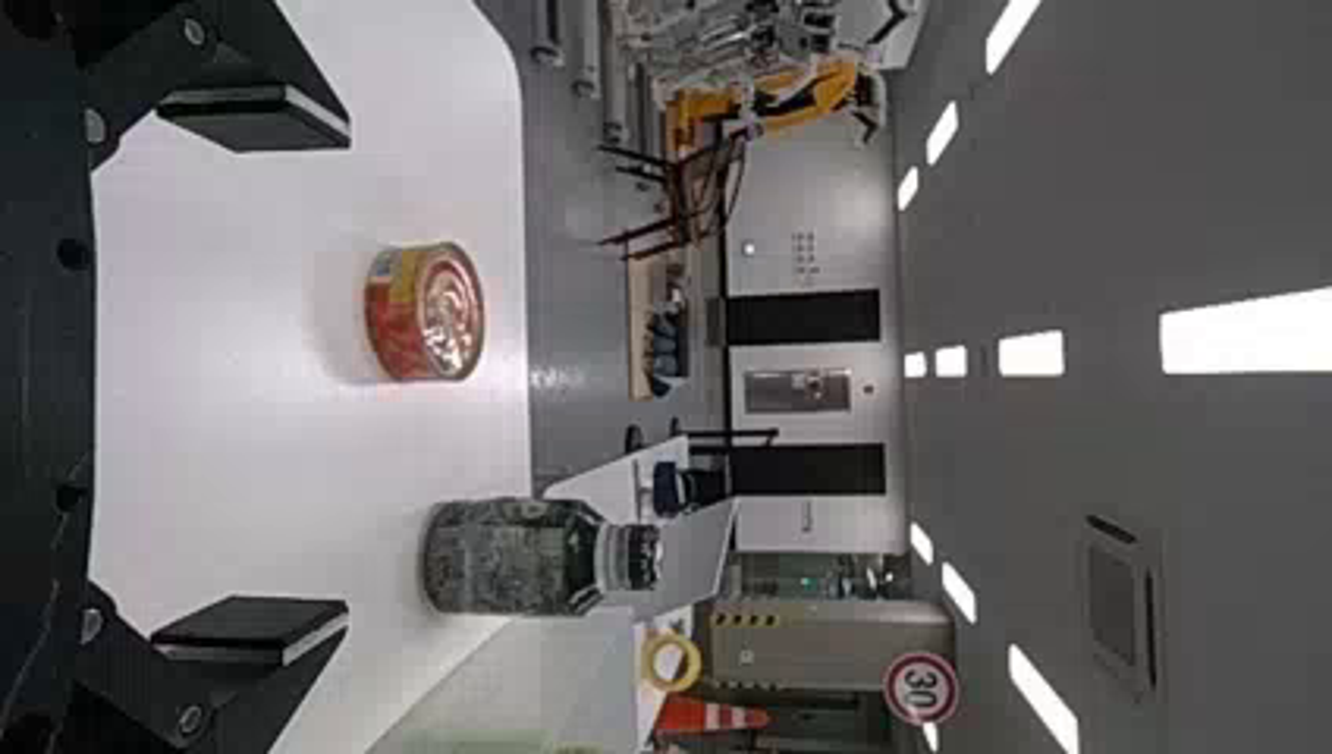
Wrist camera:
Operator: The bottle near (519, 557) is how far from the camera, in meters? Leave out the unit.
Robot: 0.375
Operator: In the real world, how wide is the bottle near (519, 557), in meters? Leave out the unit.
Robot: 0.062
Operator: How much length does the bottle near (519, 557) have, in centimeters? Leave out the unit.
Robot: 13.3
